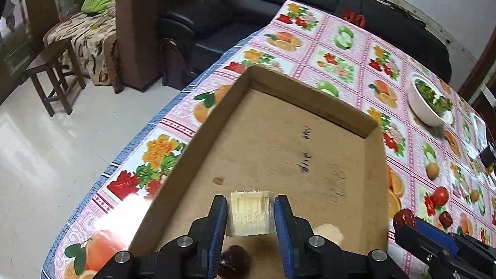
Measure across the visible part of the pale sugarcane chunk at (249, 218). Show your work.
Physical size ≈ 2.6 cm
Opposite edges: (248, 191), (250, 236)
Apparent size = √((250 - 248)² + (236 - 191)²) = 45 px
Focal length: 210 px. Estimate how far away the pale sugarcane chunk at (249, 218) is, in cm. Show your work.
Distance = focal length · physical size / apparent size = 210 · 2.6 / 45 = 12.1 cm
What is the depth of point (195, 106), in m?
0.261
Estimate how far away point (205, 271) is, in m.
0.066
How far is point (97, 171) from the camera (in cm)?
95.3
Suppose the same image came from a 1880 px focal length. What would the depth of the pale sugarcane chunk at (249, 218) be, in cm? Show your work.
Distance = focal length · physical size / apparent size = 1880 · 2.6 / 45 = 108.6 cm
